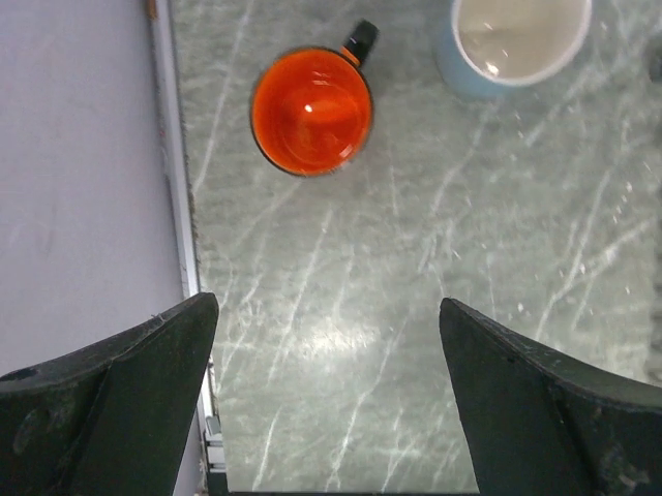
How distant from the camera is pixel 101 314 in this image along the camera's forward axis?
1.007 ft

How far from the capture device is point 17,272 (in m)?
0.234

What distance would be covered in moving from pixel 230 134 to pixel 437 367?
0.304 meters

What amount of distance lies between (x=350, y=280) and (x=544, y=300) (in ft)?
0.618

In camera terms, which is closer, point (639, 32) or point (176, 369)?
point (176, 369)

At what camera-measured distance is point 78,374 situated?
7.3 cm

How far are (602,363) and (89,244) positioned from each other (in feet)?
1.551

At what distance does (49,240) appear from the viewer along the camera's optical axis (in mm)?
258

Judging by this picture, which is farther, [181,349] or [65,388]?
[181,349]

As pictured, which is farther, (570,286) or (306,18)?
(570,286)

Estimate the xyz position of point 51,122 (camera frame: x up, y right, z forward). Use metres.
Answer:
(0.084, -0.183, 0.263)

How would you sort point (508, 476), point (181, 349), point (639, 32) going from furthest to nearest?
1. point (639, 32)
2. point (181, 349)
3. point (508, 476)

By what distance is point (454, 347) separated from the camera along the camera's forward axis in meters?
0.132

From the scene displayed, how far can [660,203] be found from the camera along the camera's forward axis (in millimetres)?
363

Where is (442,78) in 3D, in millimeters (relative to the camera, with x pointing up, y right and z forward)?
(152, 98, 353)

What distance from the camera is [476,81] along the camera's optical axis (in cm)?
27.3

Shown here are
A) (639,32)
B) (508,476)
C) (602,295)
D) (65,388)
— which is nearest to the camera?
(65,388)

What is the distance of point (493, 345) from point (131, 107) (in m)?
0.363

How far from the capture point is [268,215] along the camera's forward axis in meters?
0.387

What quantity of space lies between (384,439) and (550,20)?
40.1 cm

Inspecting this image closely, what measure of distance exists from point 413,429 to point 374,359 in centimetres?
9.0

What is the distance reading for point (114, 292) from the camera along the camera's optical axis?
0.323m

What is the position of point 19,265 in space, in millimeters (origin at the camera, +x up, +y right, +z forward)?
(-8, -182, 235)
